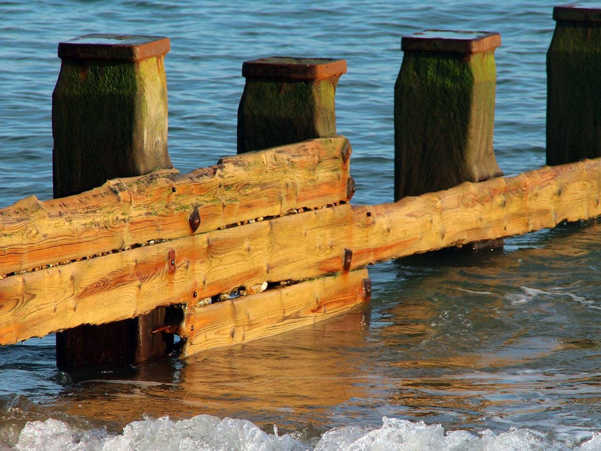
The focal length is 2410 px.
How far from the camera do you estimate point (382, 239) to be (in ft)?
46.9

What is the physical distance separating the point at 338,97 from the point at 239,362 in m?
16.6

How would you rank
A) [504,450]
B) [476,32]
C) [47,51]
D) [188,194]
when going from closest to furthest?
[504,450] < [188,194] < [476,32] < [47,51]

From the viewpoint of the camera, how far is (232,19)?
3669cm

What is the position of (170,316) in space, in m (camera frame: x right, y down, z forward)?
(-0.67, 0.47, 12.37)

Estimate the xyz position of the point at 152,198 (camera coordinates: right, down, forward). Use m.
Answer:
(-0.71, -0.13, 11.50)

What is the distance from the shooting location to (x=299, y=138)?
44.4ft

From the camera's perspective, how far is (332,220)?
44.9ft

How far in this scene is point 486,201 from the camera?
1562 cm

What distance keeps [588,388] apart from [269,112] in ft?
8.41

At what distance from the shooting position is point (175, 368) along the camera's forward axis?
486 inches

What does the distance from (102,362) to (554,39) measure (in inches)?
257

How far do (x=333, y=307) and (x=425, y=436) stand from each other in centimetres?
406

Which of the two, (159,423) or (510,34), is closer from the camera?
(159,423)

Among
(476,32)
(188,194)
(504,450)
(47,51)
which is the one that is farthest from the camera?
(47,51)

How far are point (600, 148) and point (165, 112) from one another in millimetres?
6616

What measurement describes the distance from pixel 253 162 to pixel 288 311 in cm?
131

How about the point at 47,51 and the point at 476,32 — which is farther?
the point at 47,51

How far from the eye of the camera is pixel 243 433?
10155 millimetres

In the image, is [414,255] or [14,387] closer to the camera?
[14,387]

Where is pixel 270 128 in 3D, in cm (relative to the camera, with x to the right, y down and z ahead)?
(-17, -55, 1358)

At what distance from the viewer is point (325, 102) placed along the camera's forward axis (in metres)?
13.5

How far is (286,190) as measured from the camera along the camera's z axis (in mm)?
12991
